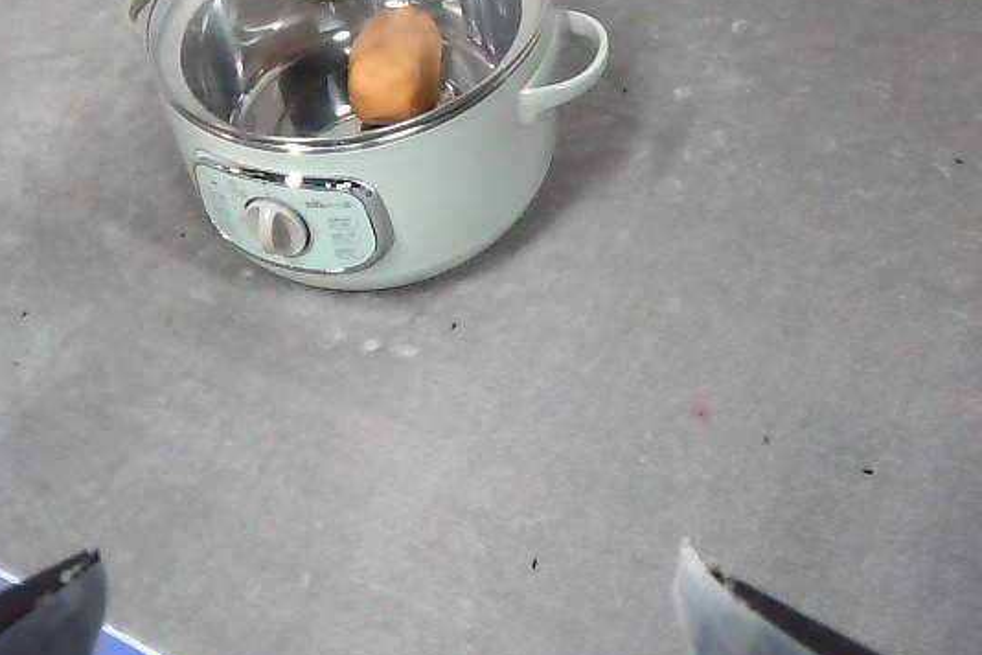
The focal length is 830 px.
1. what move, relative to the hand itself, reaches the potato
0.7 cm to the left / 8.8 cm up / 43.6 cm forward
